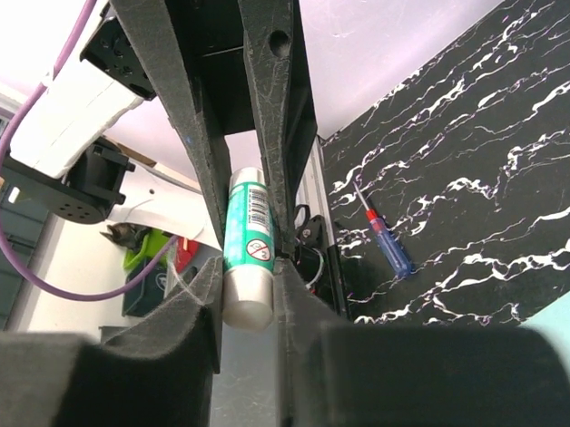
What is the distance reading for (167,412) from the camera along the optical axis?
0.06 m

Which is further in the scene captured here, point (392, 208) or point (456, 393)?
point (392, 208)

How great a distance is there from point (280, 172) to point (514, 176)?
40.8cm

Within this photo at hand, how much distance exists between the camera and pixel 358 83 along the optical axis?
28.74 inches

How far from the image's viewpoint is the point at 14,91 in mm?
675

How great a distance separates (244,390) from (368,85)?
582mm

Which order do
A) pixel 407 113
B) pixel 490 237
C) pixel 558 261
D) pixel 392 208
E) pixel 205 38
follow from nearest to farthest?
pixel 205 38 → pixel 558 261 → pixel 490 237 → pixel 392 208 → pixel 407 113

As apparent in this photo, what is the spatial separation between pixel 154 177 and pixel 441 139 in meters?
0.40

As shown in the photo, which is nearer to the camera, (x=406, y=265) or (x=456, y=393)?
(x=456, y=393)

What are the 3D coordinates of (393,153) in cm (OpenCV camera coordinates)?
(17.1, -9.4, 62.8)

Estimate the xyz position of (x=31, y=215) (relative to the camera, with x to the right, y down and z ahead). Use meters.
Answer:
(-1.505, 0.011, 2.269)

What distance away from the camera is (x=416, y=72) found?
2.173ft

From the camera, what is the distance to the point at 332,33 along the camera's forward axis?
658mm

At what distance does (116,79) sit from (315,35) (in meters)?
0.43

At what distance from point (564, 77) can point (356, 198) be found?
12.17 inches

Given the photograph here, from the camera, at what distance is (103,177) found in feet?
1.48

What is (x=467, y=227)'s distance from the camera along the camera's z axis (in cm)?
48.4

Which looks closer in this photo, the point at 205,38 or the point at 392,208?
the point at 205,38

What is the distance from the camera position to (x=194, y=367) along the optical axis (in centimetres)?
8.7

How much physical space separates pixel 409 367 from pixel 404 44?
29.02 inches

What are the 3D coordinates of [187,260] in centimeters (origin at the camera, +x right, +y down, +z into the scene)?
(-25.4, 12.3, 101.3)

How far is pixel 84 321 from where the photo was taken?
2.28 meters

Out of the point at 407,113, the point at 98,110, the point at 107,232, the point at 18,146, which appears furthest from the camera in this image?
the point at 107,232
